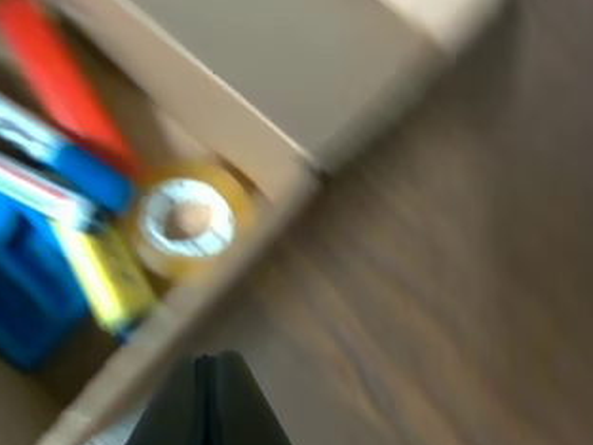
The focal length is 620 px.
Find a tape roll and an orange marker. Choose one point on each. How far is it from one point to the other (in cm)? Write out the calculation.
Tape roll: pixel (194, 212), depth ≈ 27.3 cm
Orange marker: pixel (67, 94), depth ≈ 27.4 cm
Offset in the image plane ≈ 7.7 cm
Depth offset = 27.4 - 27.3 = 0.1 cm
Total distance = √(offset in the image plane² + depth offset²) = √(7.7² + 0.1²) = 7.7 cm
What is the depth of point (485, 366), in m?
0.266
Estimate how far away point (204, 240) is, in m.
0.270
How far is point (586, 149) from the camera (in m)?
0.281
